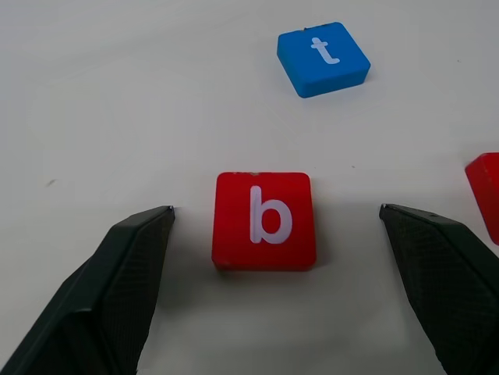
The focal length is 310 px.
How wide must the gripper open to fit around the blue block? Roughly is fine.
about 3 cm
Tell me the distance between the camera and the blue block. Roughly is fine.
about 12 cm
